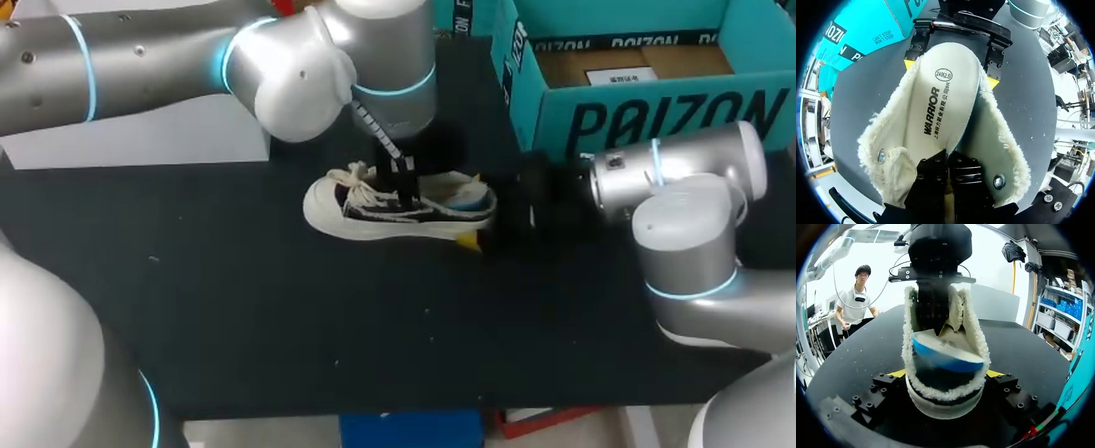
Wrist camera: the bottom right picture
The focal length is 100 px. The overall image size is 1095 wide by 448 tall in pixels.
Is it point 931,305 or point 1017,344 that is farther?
point 1017,344

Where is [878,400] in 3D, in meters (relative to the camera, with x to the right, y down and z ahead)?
(-0.045, 0.044, 0.043)

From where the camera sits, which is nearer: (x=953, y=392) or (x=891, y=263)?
(x=953, y=392)

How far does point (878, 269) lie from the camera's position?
98.7 centimetres

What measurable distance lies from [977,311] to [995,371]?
289 millimetres

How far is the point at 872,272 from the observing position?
978 mm

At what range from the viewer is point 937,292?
13.2 centimetres

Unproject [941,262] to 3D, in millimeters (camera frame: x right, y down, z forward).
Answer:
(-6, -92, 98)

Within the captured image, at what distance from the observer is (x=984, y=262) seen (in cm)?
119.1

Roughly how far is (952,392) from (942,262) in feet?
0.450

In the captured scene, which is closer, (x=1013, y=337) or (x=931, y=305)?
(x=931, y=305)

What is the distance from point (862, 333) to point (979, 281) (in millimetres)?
1628

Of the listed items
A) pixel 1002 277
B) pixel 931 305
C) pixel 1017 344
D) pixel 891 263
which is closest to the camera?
pixel 931 305

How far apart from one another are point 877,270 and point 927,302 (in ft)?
5.409

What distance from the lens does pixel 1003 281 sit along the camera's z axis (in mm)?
1328

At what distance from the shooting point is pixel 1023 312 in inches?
60.25

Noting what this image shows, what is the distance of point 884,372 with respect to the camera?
0.351ft

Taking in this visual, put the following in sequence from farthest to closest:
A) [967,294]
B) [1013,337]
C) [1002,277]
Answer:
1. [1002,277]
2. [1013,337]
3. [967,294]

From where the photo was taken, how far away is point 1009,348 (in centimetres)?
18.8

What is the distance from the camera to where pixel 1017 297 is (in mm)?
365

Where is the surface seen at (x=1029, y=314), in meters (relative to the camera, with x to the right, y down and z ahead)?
(1.782, -0.448, 1.501)

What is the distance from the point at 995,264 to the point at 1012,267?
0.379 metres

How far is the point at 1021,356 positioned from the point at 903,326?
0.307 meters
